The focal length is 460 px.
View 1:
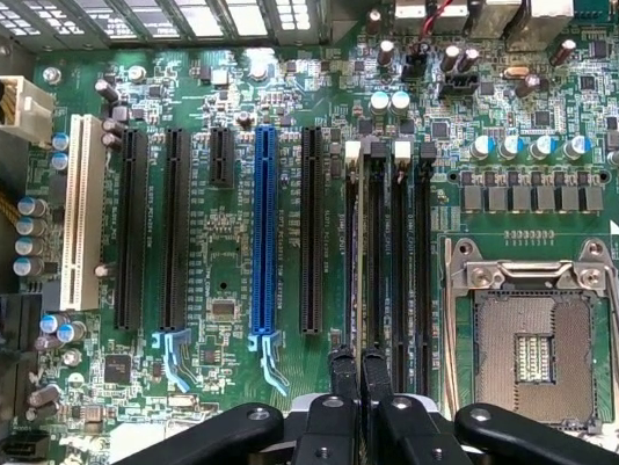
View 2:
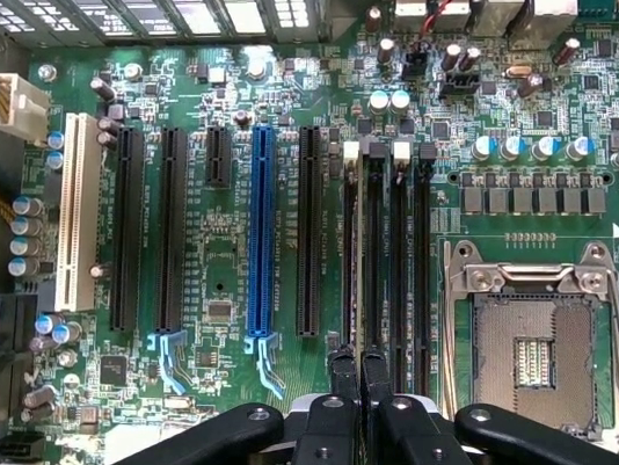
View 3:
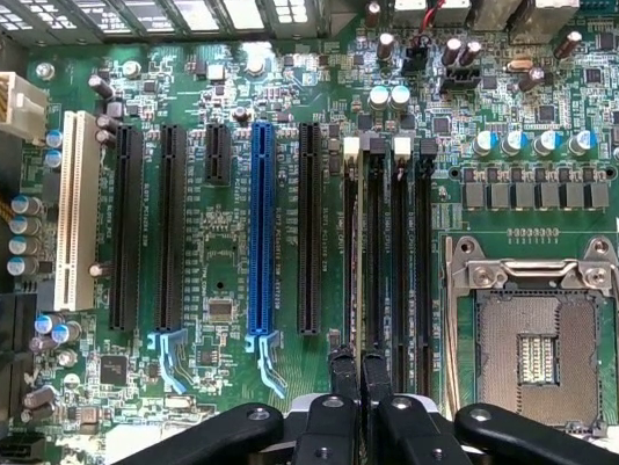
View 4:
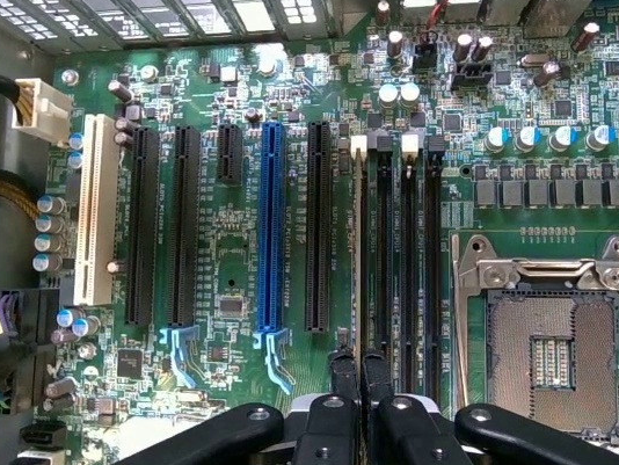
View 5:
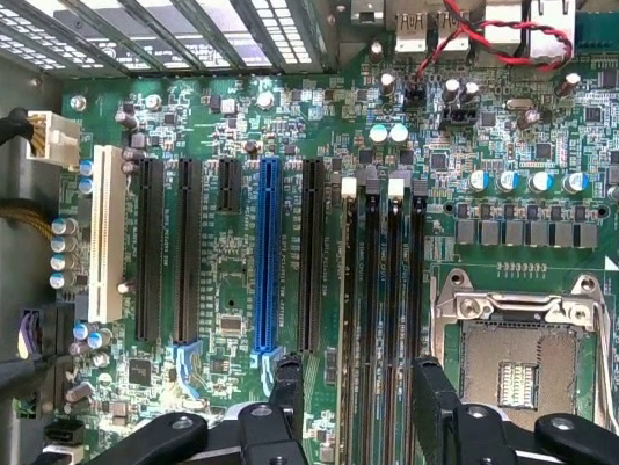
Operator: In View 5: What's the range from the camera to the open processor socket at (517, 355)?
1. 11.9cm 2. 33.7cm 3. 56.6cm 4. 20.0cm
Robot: 4
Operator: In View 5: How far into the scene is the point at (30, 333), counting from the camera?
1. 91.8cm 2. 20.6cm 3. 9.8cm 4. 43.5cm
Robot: 2
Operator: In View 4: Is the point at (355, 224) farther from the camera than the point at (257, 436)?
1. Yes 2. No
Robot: 1
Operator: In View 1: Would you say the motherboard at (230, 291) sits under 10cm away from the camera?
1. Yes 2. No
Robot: 2
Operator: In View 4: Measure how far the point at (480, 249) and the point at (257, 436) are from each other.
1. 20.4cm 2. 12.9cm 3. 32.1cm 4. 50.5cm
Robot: 2
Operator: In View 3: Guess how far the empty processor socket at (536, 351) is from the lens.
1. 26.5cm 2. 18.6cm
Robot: 2
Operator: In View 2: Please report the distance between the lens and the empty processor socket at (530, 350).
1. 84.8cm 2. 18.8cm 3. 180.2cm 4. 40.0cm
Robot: 2
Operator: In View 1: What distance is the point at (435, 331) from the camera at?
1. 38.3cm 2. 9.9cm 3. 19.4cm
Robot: 3
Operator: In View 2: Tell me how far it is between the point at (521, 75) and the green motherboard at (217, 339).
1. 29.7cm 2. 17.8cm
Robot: 2
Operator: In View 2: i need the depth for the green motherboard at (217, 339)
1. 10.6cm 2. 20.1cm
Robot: 2
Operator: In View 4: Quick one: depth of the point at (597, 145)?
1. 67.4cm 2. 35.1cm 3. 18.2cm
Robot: 3
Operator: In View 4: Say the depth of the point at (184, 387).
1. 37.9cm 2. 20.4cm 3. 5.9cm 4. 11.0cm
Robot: 2
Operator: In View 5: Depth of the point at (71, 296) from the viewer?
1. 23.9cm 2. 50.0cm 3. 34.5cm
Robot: 1
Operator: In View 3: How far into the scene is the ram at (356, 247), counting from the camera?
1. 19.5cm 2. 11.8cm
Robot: 1
